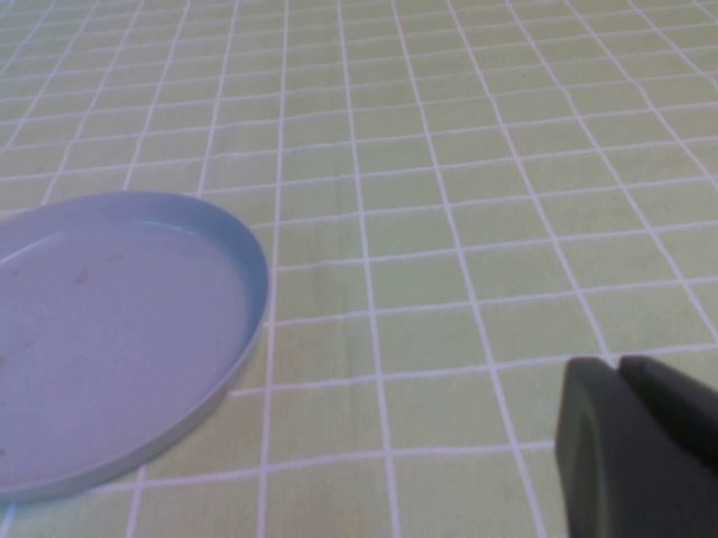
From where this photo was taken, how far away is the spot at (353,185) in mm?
416 mm
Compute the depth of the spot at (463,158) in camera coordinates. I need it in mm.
428 mm
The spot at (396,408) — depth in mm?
288 mm
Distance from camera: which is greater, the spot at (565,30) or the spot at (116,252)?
the spot at (565,30)
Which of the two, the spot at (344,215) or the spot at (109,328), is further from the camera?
the spot at (344,215)
